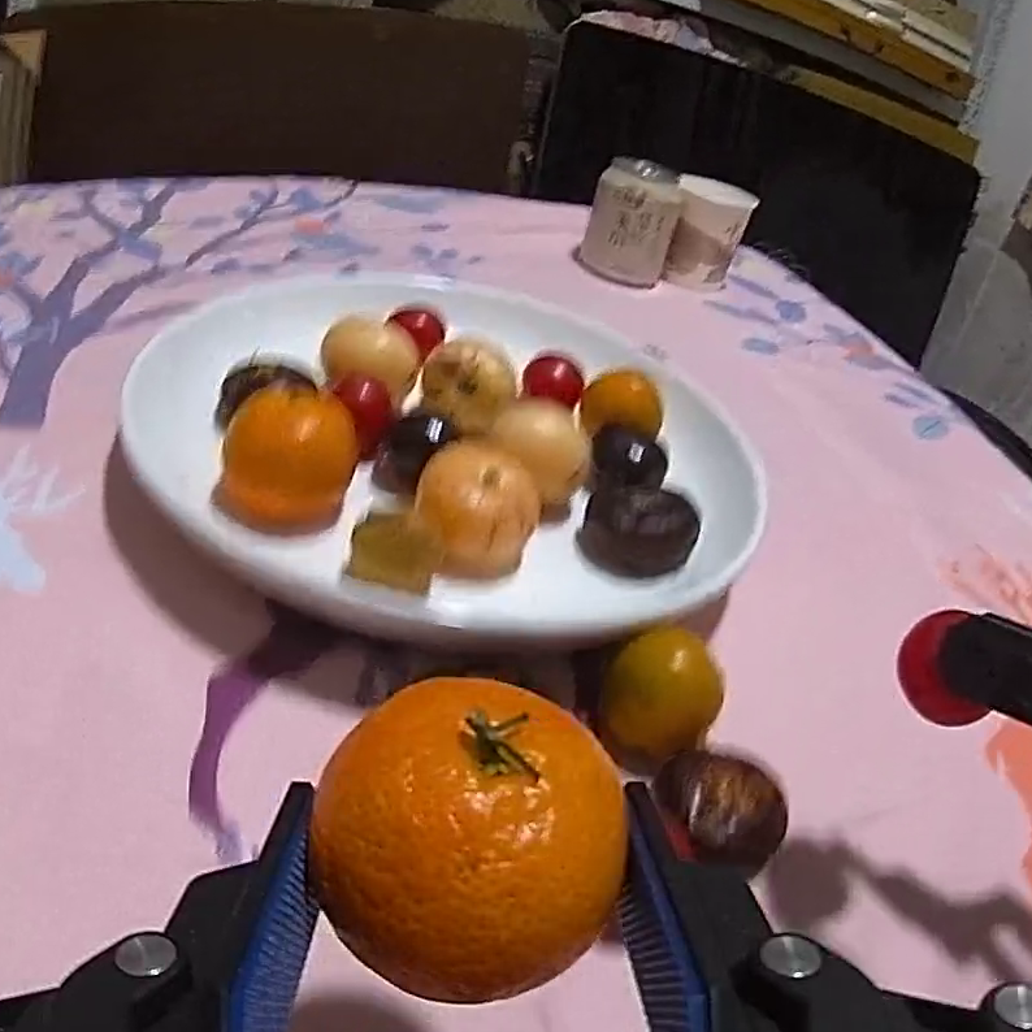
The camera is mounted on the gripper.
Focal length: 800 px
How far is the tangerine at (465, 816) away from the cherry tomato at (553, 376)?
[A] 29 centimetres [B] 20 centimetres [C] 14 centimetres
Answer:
[A]
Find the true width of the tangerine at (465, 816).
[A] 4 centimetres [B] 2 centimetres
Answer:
[A]
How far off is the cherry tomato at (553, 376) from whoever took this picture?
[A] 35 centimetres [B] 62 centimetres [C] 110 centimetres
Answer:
[A]
